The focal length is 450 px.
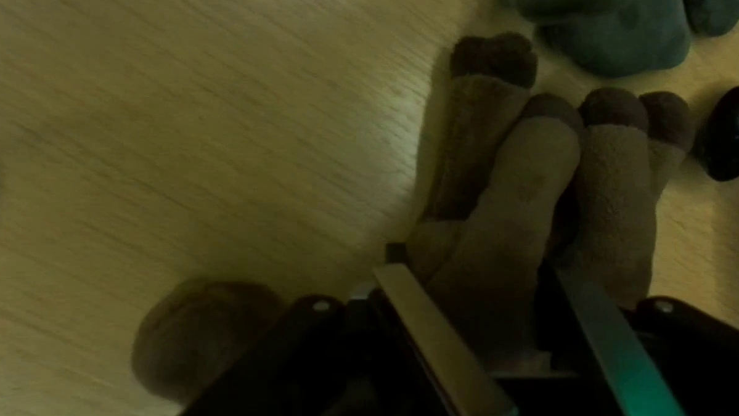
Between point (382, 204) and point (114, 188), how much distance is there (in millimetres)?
93

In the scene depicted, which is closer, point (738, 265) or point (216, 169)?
point (216, 169)

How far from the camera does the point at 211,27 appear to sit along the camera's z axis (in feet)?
0.513

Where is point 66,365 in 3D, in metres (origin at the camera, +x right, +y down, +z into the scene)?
(-0.103, 0.054, 0.155)

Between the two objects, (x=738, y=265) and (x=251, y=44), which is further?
(x=738, y=265)

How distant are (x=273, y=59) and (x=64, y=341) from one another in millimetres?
120

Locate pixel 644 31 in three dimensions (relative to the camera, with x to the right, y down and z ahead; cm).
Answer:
(11.1, -7.1, 18.1)

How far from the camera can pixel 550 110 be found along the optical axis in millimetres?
154

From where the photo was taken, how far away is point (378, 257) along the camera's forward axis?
0.175 m

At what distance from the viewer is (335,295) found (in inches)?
6.80

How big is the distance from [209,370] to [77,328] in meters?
0.055

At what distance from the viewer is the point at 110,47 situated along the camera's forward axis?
15.0cm

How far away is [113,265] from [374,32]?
0.124 m

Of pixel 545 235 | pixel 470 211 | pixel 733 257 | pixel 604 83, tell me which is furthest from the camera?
pixel 733 257

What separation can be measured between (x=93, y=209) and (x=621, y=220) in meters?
0.174

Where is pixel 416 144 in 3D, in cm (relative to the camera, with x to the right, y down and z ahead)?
(1.8, -2.5, 17.5)

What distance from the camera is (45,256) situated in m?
0.151

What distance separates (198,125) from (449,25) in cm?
10.1

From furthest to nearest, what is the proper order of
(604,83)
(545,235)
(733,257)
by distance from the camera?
(733,257), (604,83), (545,235)

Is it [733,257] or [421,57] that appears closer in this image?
[421,57]

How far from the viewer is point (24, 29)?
0.476ft

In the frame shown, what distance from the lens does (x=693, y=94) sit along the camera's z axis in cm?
20.5

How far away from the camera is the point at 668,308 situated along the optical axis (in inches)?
4.64
